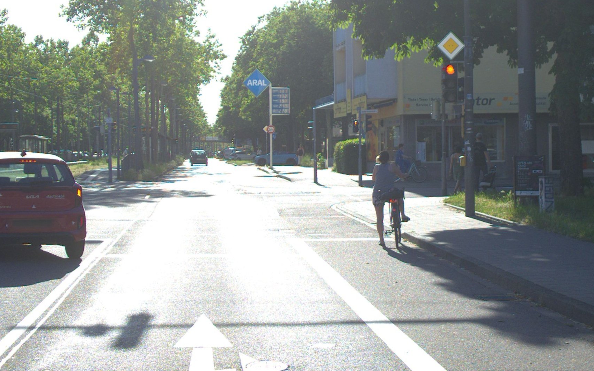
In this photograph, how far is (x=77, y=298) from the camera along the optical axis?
12.4 meters

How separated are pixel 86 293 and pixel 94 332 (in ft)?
8.99

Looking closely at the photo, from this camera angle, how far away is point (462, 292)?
523 inches

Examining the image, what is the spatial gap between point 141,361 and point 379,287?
533 centimetres

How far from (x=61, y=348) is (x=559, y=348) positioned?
3.96 m

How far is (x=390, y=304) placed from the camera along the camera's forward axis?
40.2 feet

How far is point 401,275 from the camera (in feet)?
48.9

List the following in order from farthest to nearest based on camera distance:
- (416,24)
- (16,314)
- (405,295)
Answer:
(416,24) → (405,295) → (16,314)

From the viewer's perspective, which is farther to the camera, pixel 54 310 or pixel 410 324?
pixel 54 310

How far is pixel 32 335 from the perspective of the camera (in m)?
10.0

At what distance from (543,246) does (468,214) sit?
297 inches

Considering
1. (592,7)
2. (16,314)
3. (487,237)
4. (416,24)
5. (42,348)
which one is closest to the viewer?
(42,348)

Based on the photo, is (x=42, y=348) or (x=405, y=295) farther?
(x=405, y=295)

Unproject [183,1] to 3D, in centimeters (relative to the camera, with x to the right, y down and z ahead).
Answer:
(-588, -946, 6199)

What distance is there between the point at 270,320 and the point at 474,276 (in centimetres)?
456

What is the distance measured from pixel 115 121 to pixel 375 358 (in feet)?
159

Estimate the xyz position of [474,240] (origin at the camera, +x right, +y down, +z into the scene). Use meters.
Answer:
(2.74, 0.85, 18.48)

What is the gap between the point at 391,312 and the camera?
38.2 feet

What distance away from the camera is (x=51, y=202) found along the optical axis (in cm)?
1628

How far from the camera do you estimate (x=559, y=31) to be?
2891 centimetres

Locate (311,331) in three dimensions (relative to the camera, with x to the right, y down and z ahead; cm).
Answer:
(13, 127, 1049)

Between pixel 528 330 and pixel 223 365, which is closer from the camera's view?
pixel 223 365

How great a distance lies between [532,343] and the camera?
9.78 metres
